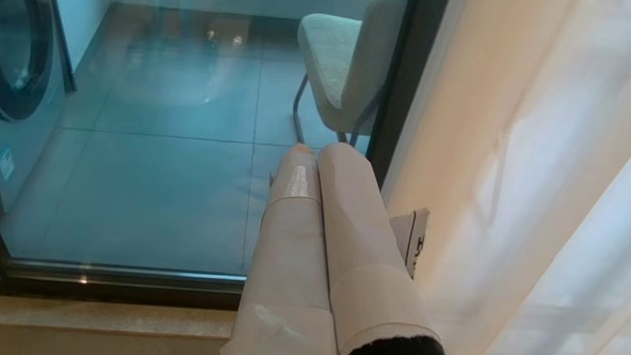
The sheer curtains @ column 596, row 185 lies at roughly 0.715 m from the camera.
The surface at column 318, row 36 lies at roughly 0.819 m from the camera.
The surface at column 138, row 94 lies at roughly 0.895 m from the camera.
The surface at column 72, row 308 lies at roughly 1.272 m from the camera.
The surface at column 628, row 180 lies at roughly 0.727 m from the camera.
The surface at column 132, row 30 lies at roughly 0.806 m from the camera.
